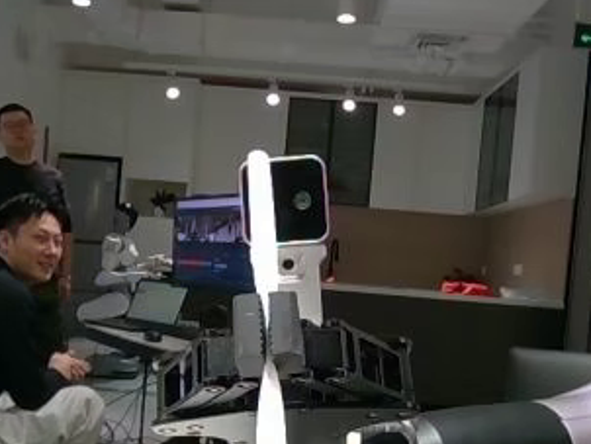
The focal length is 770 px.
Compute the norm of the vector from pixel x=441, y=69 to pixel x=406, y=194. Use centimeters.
Approximately 102 cm.
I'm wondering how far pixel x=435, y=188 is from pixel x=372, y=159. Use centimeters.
55 cm or so.
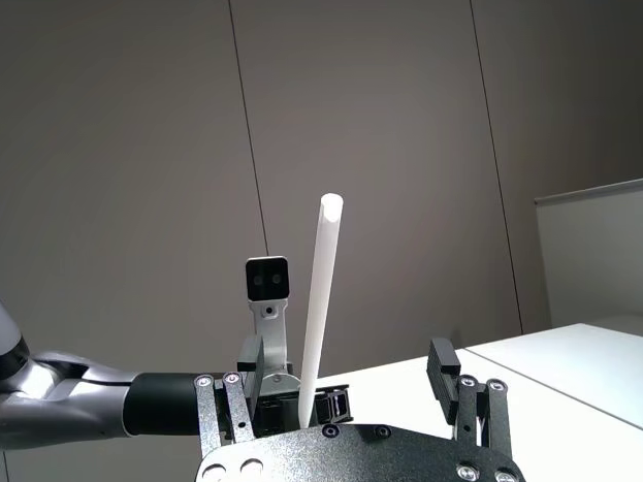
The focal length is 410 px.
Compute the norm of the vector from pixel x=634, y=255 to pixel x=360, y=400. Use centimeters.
Approximately 86 cm.
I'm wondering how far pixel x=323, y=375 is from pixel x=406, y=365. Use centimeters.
67 cm or so.
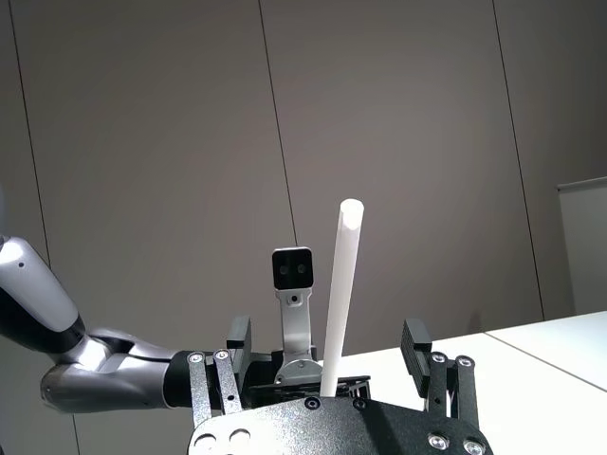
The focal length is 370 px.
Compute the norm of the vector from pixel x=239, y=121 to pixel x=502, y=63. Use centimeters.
Approximately 127 cm.
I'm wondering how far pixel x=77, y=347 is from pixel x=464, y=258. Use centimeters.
150 cm or so.
